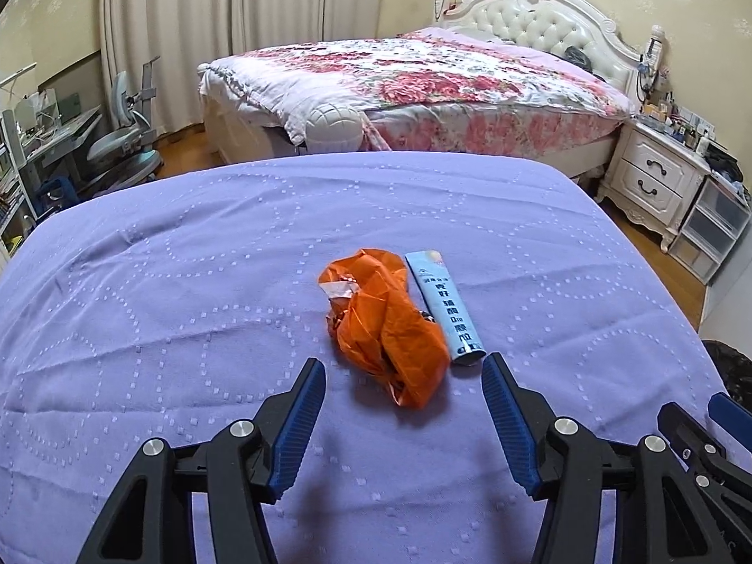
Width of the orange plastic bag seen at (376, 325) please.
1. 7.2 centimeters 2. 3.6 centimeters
2
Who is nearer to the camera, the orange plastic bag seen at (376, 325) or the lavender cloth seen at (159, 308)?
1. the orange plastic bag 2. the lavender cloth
1
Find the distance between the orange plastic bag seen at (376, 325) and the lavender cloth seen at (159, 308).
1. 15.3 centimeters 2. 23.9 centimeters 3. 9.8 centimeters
1
